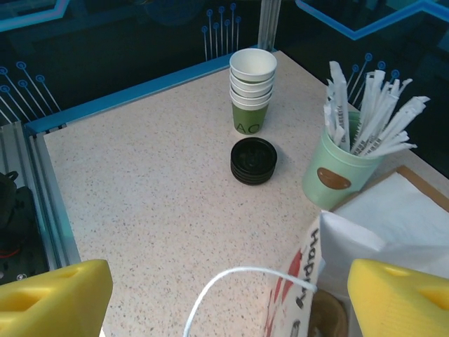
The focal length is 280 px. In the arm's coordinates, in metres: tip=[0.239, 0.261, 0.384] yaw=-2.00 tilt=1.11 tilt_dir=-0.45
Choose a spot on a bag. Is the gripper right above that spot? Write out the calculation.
Bag: pixel (310, 279)
Spot straight below the gripper: below the image
Gap right in the image ~ 0.066 m
Gap up in the image ~ 0.034 m
Image right, in the arm's axes = (cos(yaw), sin(yaw)) = (cos(-2.00), sin(-2.00)) = (-0.416, -0.909)
Image up, in the arm's axes = (-sin(yaw), cos(yaw)) = (0.909, -0.416)
Move = gap right * image right + gap up * image up = 0.066 * (-0.416, -0.909) + 0.034 * (0.909, -0.416) = (0.003, -0.074) m
Goal = tip + move = (0.239, 0.261) + (0.003, -0.074) = (0.242, 0.187) m
Distance to move = sqrt(0.003**2 + (-0.074)**2) = 0.074 m
Lined up (within 0.02 m)? 0.074 >= 0.02, so no
